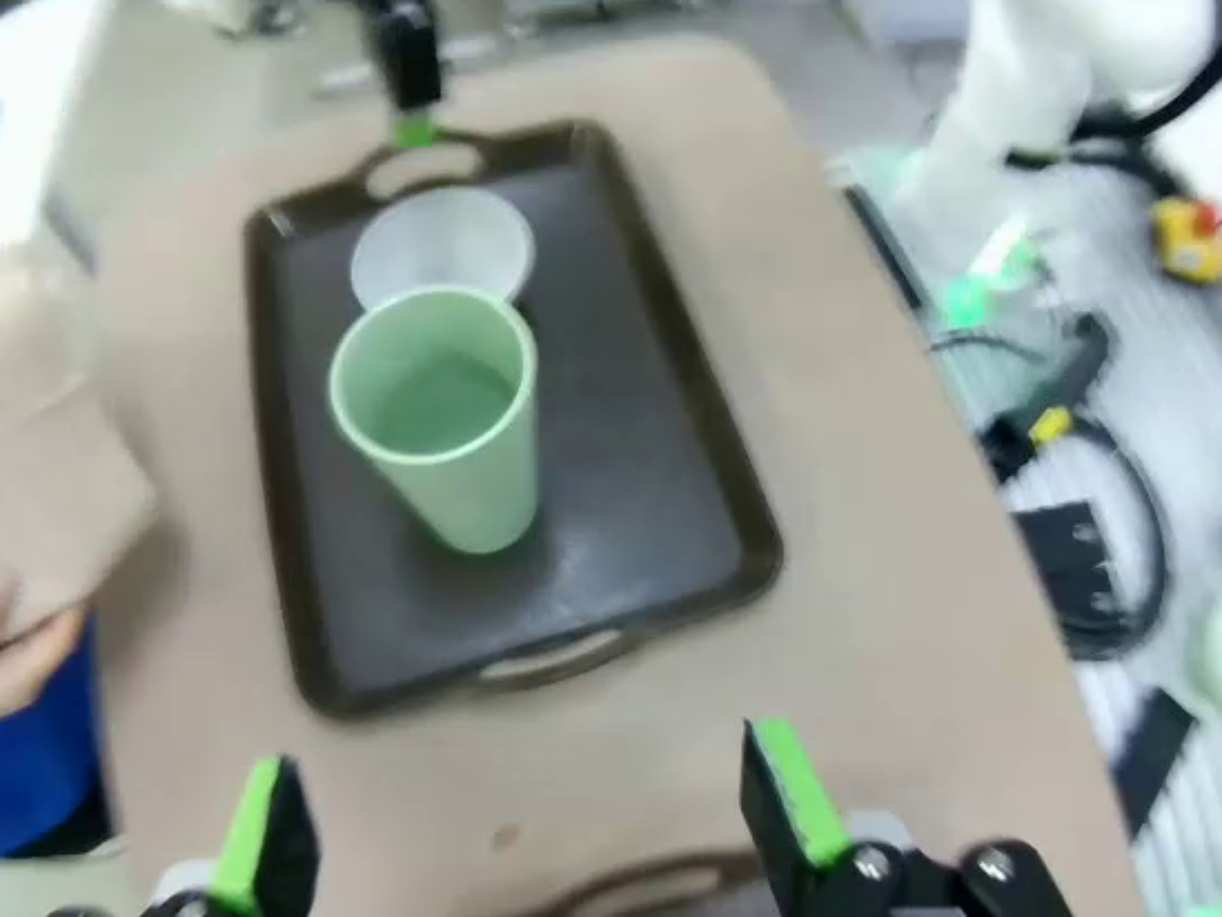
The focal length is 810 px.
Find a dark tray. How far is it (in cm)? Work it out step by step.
Position in the image: (651, 535)
Endpoints: (264, 461), (709, 363)
Apparent span = √((709 - 264)² + (461 - 363)²) = 456 px
Real span ≈ 28.5 cm
Distance = focal length · real span / apparent span = 810 · 28.5 / 456 = 50.6 cm
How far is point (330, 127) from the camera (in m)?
0.625
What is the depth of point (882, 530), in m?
0.479
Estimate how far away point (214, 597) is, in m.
0.466
